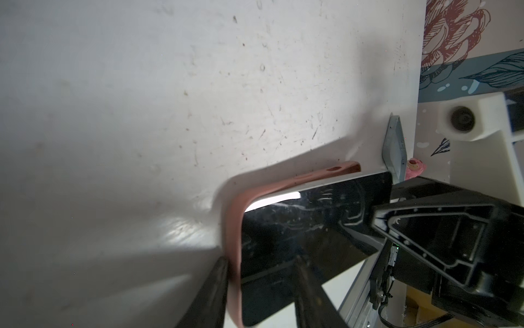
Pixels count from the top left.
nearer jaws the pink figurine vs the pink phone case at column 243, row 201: The pink phone case.
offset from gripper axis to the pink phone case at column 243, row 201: Left 0.8 cm; up 3.0 cm.
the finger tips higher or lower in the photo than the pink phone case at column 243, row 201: Lower.
